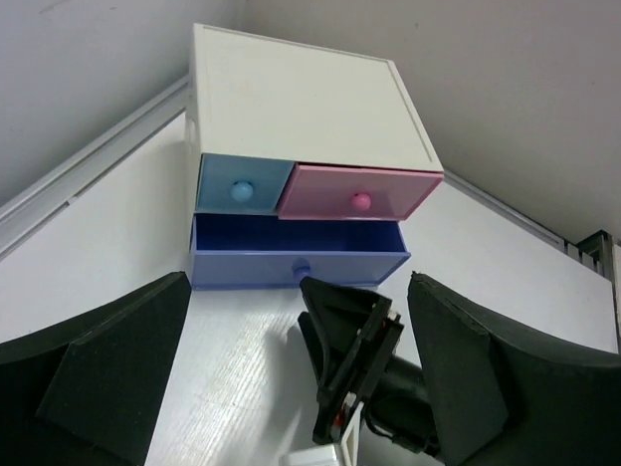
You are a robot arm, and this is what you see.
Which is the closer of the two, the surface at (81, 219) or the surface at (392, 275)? The surface at (81, 219).
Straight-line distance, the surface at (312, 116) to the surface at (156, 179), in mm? Roughly 214 mm.
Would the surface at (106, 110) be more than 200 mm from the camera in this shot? Yep.
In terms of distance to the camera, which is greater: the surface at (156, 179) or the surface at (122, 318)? The surface at (156, 179).
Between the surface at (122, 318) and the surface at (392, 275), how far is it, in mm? Roughly 425 mm.
